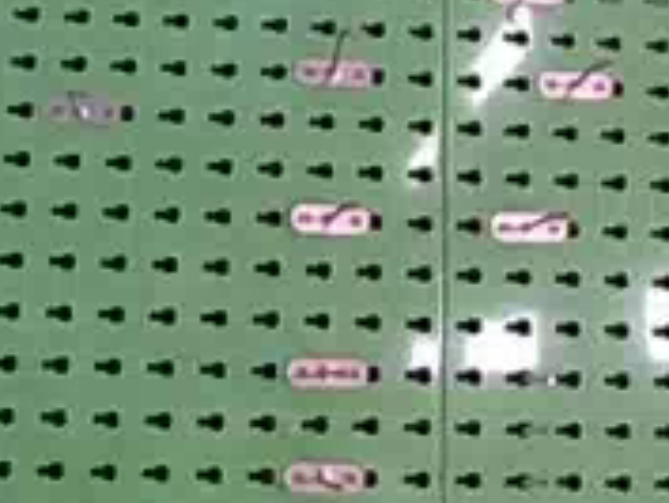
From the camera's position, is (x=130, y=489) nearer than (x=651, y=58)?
Yes

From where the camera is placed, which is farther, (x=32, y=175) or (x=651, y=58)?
(x=651, y=58)

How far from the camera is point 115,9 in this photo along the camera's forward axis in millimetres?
865

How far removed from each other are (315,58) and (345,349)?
1.026 ft

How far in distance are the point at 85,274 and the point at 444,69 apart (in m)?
0.439

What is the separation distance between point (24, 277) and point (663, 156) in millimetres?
690

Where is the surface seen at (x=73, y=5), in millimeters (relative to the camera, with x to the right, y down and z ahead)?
(-278, -261, 859)

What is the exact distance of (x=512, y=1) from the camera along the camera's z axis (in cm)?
92.6

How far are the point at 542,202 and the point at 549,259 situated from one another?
0.061m

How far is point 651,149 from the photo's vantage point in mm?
917

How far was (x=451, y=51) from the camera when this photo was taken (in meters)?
0.907

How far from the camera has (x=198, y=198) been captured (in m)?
0.843

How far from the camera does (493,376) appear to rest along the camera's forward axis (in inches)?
33.71

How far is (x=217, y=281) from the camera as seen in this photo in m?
0.832

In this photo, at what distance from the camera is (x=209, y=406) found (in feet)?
2.659

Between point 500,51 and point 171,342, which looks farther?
point 500,51

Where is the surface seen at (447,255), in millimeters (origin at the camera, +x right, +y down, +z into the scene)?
(117, 5, 869)

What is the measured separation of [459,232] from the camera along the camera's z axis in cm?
87.4

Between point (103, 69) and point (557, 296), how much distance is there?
535 millimetres

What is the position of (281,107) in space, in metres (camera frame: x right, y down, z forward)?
(-0.058, -0.151, 0.871)

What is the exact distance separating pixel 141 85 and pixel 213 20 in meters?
0.105
